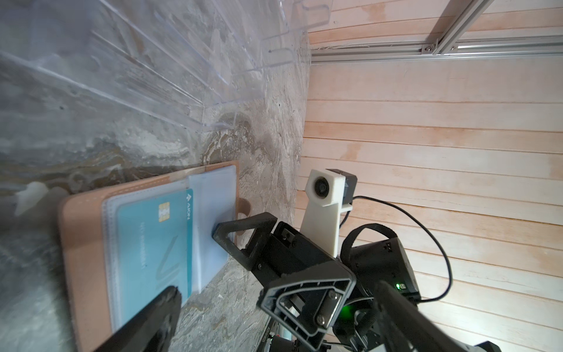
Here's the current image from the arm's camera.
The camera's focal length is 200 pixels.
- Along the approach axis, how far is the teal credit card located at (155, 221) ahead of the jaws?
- About 3.7 centimeters
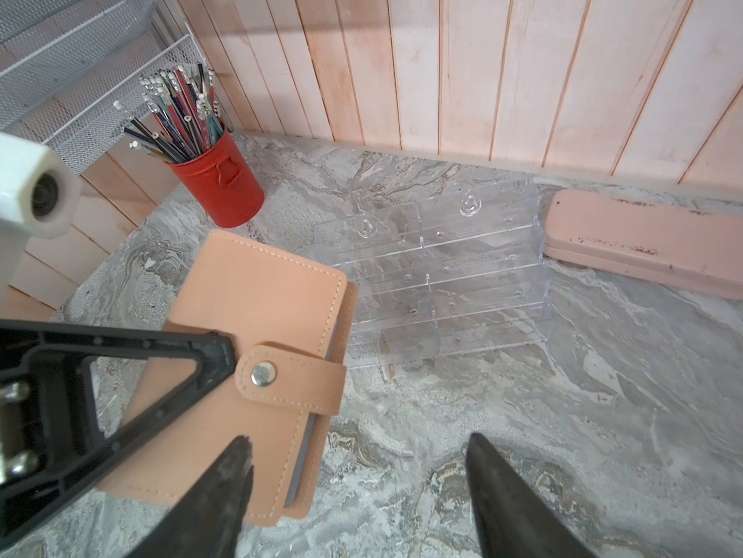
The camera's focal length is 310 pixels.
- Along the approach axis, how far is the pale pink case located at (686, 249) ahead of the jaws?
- About 19.6 centimeters
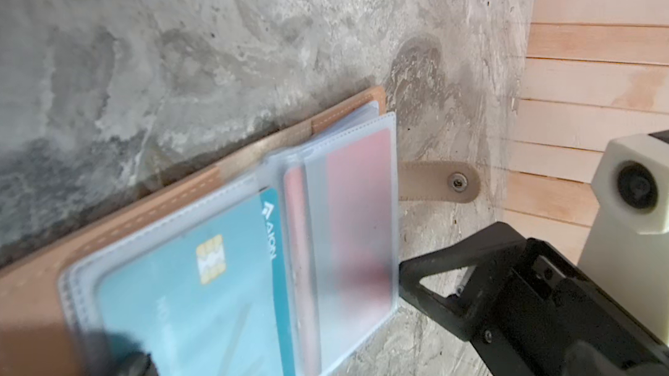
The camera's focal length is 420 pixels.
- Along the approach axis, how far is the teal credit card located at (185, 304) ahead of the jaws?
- About 1.6 centimeters
